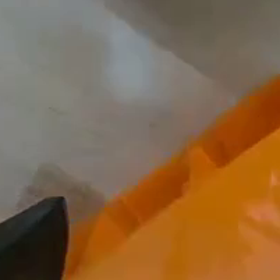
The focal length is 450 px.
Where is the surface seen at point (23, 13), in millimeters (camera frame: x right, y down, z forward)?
(-30, -33, 122)

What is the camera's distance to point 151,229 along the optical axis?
10.4 centimetres

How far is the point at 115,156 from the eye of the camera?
0.434 feet

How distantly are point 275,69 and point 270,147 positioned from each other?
0.033m

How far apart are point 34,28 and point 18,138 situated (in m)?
0.031

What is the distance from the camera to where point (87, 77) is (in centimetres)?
12.6

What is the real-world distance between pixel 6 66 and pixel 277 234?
83mm

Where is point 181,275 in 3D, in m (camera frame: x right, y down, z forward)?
(0.010, 0.032, 0.108)

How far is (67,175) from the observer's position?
0.136 metres

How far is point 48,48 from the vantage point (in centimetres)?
12.4

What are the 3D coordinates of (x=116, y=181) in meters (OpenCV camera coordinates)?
(-0.007, 0.012, 0.135)

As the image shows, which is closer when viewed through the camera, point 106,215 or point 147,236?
point 147,236

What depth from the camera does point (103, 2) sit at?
0.119 metres

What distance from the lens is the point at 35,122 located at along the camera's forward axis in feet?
0.431

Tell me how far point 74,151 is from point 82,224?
0.075 ft

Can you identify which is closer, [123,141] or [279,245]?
[279,245]

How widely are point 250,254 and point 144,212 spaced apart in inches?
1.21

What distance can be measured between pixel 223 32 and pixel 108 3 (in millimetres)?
31

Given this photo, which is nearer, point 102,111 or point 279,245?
point 279,245

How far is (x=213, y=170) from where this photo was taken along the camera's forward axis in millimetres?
103

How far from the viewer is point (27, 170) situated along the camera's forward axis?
137 millimetres
